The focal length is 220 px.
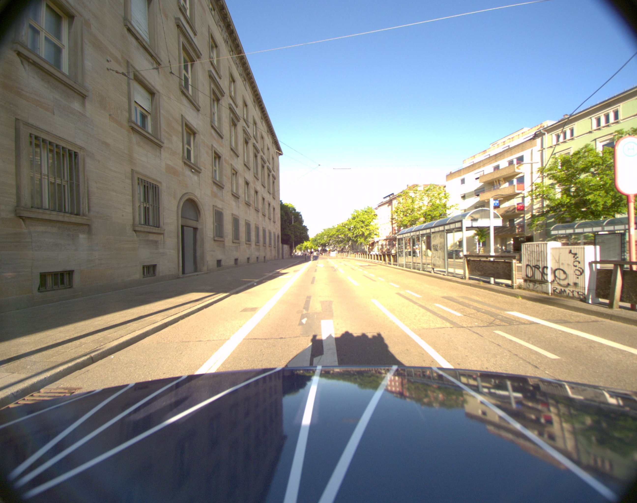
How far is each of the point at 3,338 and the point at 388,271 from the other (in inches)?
639

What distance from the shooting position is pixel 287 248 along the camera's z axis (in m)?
51.3

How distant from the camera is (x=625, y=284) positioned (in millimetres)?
4580

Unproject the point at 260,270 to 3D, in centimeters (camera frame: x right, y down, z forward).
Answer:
(-487, 138, 1838)

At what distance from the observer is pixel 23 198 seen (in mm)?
5590

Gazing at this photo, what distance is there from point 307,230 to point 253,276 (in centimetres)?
4860

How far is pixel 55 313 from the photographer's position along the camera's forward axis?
574cm

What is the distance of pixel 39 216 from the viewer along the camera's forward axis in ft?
19.2

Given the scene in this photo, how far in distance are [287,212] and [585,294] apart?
54.8m

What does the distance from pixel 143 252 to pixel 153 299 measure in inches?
119

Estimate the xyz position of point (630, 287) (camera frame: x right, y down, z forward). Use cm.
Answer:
(625, 67, 450)

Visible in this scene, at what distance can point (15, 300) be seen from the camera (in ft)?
17.9

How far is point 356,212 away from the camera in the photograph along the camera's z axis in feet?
225

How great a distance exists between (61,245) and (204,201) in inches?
334

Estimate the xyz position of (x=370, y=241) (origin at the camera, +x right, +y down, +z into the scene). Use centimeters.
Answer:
(1533, -369, 6806)

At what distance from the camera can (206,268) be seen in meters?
14.3

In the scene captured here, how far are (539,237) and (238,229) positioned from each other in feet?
120

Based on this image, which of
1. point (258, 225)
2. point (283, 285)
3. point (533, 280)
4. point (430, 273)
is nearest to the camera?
point (533, 280)

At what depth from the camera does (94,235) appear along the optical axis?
24.2 feet

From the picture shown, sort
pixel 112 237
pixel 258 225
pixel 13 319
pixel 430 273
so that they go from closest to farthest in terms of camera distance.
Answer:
pixel 13 319 < pixel 112 237 < pixel 430 273 < pixel 258 225

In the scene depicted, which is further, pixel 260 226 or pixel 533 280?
pixel 260 226

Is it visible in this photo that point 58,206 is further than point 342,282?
No

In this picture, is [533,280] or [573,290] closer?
[573,290]
